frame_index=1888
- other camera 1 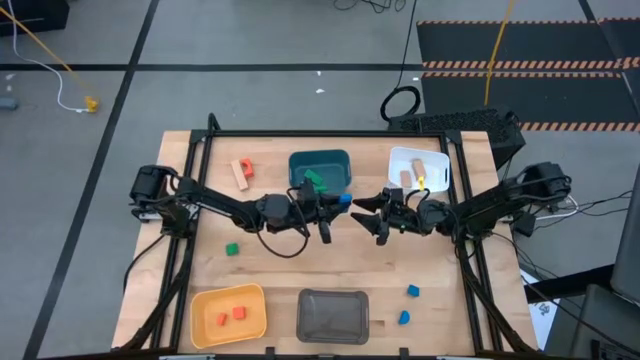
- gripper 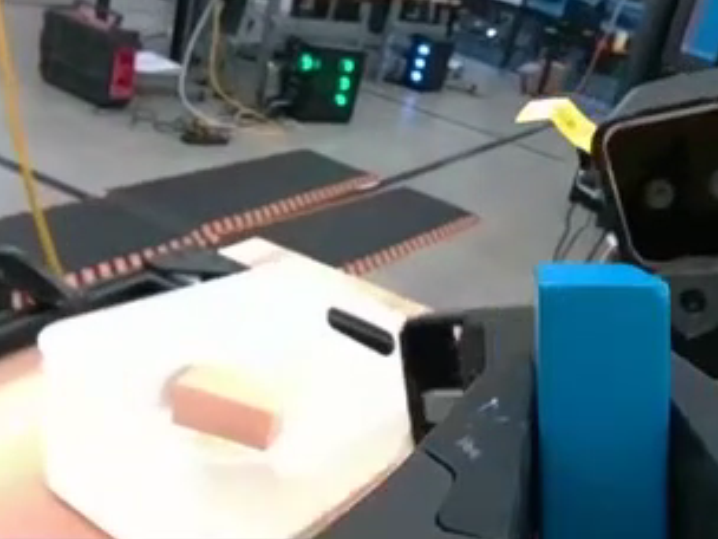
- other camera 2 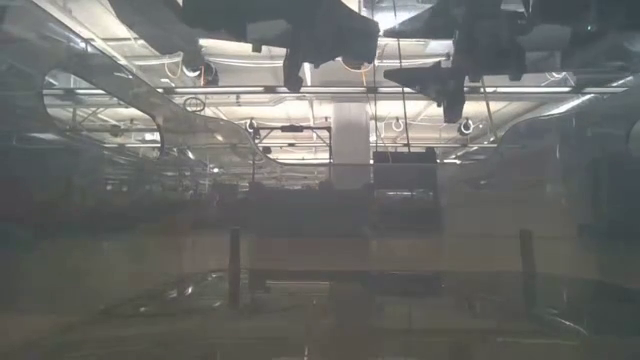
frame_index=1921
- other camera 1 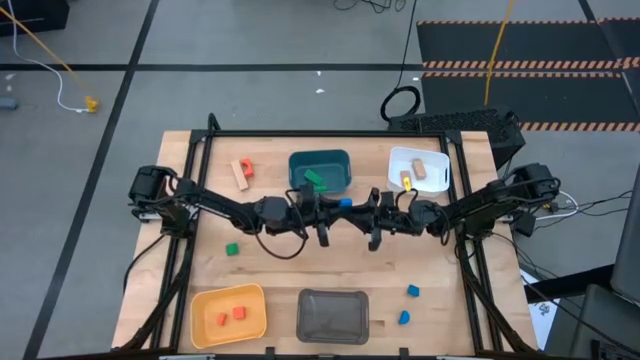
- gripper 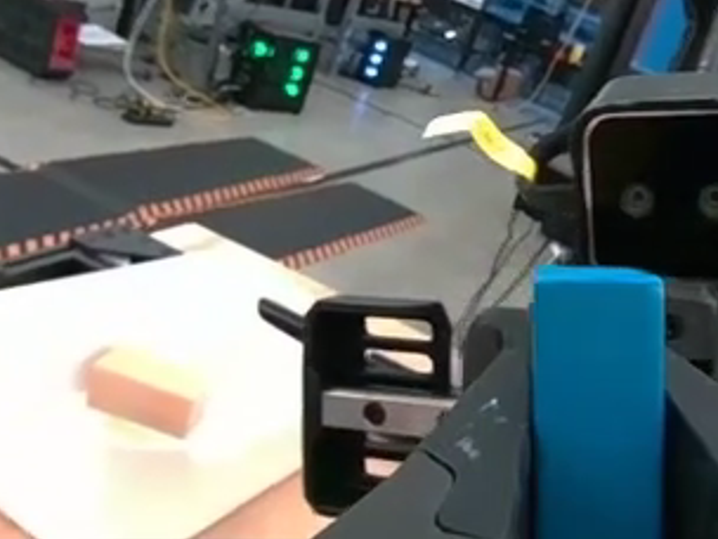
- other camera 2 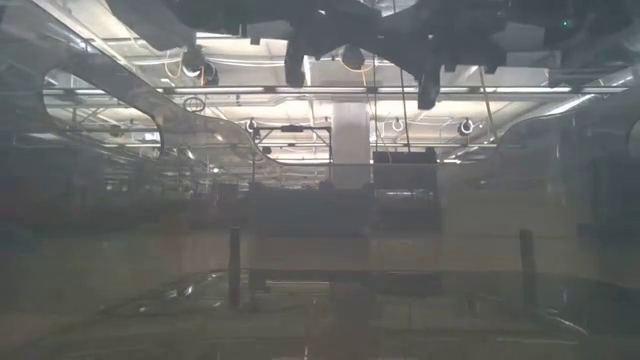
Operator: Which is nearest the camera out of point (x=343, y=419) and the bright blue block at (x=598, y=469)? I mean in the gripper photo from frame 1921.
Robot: It's the bright blue block at (x=598, y=469).
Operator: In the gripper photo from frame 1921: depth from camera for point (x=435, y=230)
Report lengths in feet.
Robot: Point (x=435, y=230) sits about 11 feet away.
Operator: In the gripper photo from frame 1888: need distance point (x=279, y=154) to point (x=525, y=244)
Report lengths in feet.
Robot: Estimated: 4 feet.
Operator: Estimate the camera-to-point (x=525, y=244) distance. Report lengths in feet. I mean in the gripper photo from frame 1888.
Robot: 11 feet from the camera.
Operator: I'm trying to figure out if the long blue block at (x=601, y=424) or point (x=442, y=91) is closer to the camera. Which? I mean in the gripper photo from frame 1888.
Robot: Going with the long blue block at (x=601, y=424).
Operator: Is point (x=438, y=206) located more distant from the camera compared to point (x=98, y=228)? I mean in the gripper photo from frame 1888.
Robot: yep
